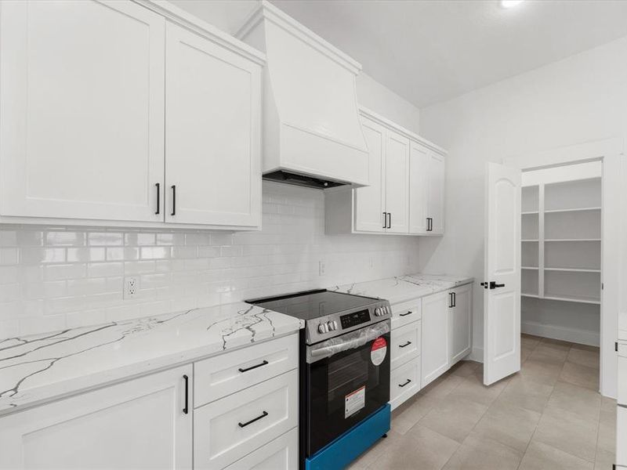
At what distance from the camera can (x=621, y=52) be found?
9.38 feet

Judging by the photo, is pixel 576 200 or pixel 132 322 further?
pixel 576 200

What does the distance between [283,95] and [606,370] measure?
3.54 m

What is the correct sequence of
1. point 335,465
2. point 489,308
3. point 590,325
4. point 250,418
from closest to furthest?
point 250,418 < point 335,465 < point 489,308 < point 590,325

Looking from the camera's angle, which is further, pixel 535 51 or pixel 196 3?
pixel 535 51

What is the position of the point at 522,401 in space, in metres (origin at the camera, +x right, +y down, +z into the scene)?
(1.77, 1.42, 2.73)

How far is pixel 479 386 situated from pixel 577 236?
2.81m

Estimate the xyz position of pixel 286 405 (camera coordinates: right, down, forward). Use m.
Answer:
(-0.14, 0.88, 1.61)

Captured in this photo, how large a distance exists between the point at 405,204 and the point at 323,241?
3.24ft

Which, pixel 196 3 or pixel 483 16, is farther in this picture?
pixel 483 16

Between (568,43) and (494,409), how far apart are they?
3.27 m

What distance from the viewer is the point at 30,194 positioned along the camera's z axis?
1.11 meters

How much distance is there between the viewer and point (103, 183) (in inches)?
50.2

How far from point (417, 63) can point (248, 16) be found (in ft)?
6.29

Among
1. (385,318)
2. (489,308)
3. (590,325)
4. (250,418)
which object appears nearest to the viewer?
(250,418)

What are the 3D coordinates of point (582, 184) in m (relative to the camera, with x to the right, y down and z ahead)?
(3.60, -0.68, 4.32)

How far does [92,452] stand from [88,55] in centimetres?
150

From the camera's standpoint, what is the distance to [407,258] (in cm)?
387

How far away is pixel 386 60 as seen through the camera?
3070 mm

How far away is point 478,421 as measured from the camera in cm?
243

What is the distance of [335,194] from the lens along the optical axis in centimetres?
266

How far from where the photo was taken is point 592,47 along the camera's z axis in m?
2.98

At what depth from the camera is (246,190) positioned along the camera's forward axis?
176cm
